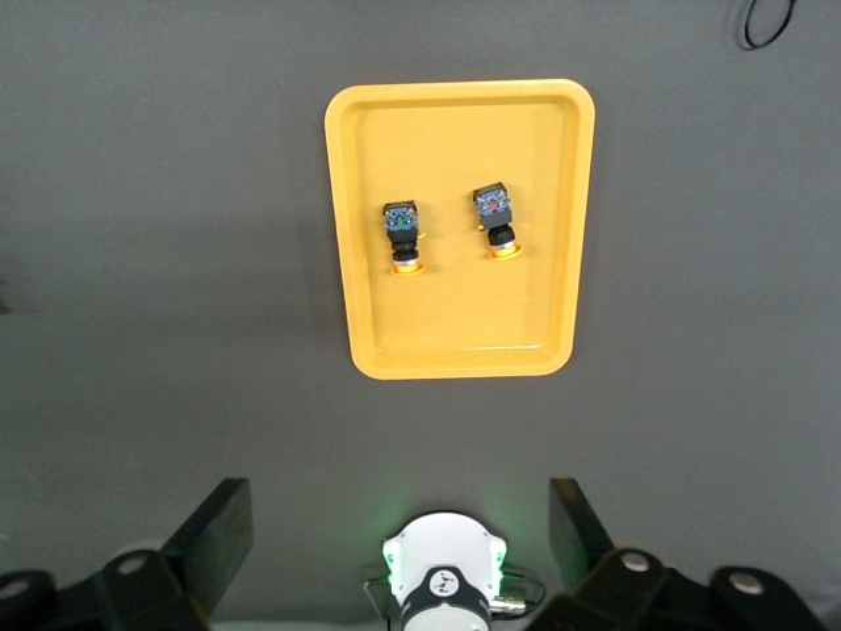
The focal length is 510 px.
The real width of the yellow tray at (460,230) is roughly 265 mm.
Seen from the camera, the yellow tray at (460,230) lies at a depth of 574 mm.
